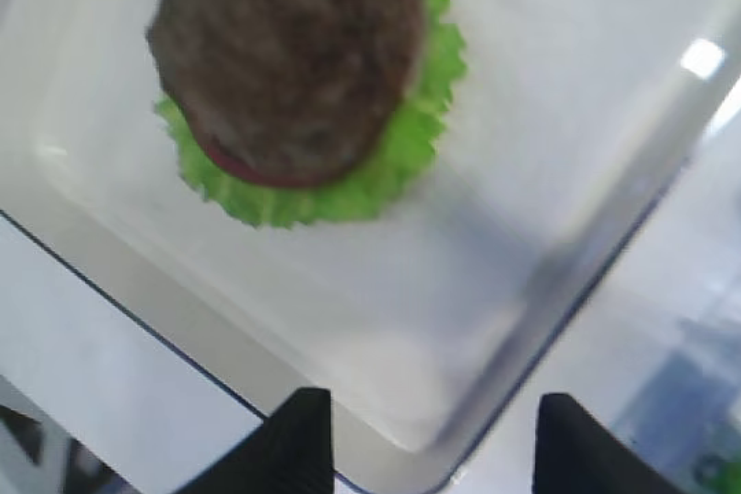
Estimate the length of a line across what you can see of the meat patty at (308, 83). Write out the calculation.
Real size ≈ 8.1 cm
Endpoints: (162, 83), (406, 83)
Apparent size = 406 - 162 = 244 px
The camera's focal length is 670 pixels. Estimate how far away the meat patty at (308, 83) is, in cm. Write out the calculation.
Distance from the camera = focal length * real size / apparent size = 670 * 8.1 / 244 = 22.2 cm
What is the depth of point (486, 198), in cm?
23.3
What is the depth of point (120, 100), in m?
0.278
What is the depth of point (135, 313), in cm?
26.6
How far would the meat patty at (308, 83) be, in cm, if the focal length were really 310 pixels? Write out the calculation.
Distance from the camera = focal length * real size / apparent size = 310 * 8.1 / 244 = 10.3 cm
